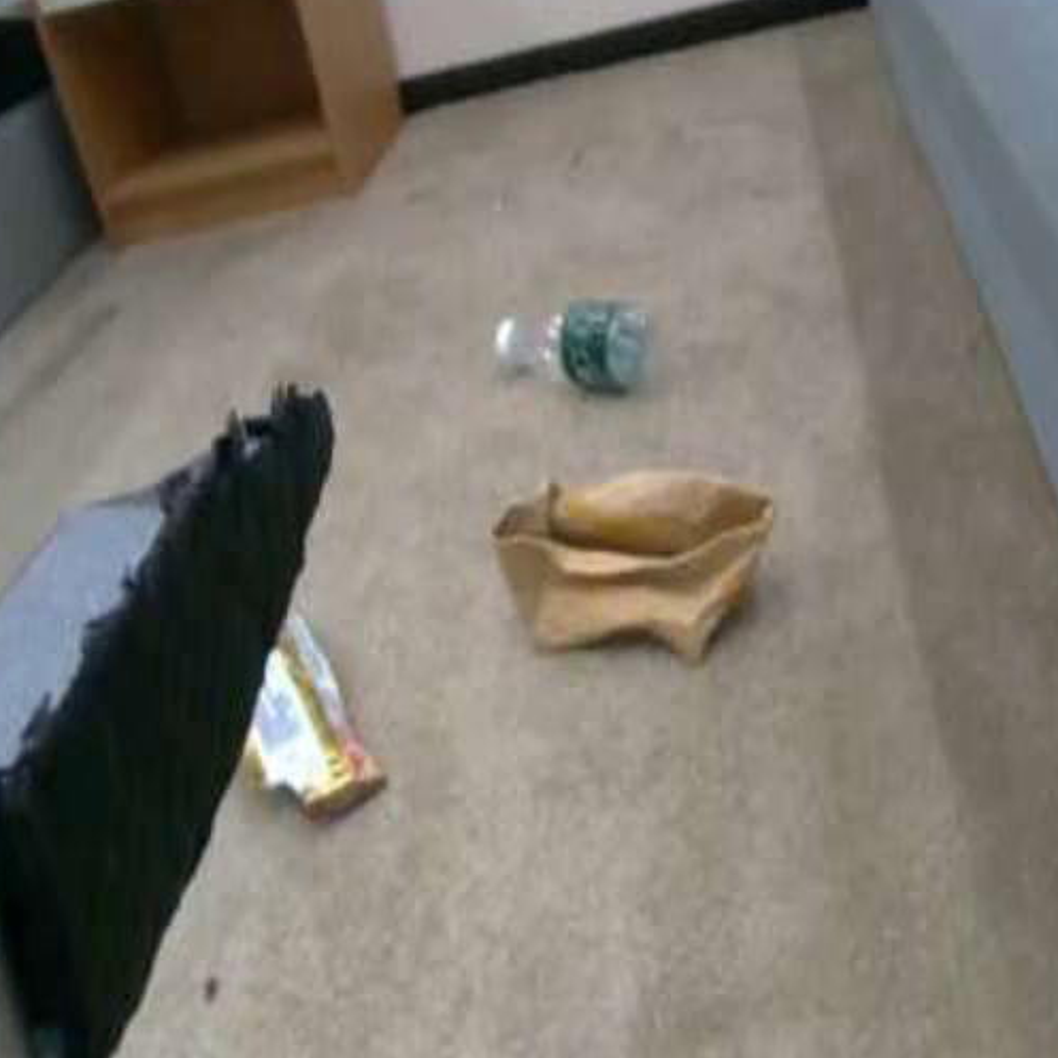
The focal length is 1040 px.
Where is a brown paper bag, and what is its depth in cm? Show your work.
Location: (652, 552)
Edge pixels: (497, 550), (751, 572)
Apparent span = √((751 − 497)² + (572 − 550)²) = 255 px
True span ≈ 16.9 cm
Distance = focal length × true span ÷ apparent span = 1040 × 16.9 ÷ 255 = 68.9 cm
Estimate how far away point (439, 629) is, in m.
0.76
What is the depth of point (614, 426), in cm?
92.8
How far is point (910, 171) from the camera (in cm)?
121.1
